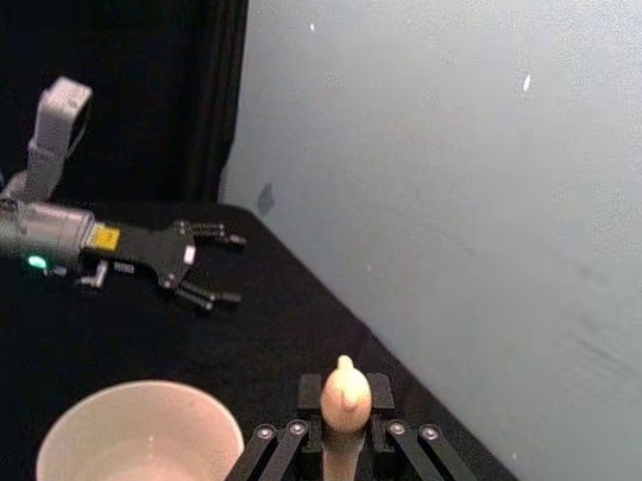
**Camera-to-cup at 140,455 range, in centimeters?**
Approximately 36.9 centimeters

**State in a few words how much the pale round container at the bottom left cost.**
Can't tell from the photo.

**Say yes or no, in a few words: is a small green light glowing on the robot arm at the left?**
Yes, it's glowing green.

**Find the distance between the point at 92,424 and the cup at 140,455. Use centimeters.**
Approximately 5.0 centimeters

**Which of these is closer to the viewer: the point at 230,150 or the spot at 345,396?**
The spot at 345,396

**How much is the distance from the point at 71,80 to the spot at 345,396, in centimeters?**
Approximately 93.7 centimeters

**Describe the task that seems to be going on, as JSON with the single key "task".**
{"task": "a robot gripper holding a pale object with a rounded, knobbed end near a bowl-like container"}

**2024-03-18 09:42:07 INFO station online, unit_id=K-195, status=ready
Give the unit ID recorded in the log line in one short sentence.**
The unit ID is K-195.

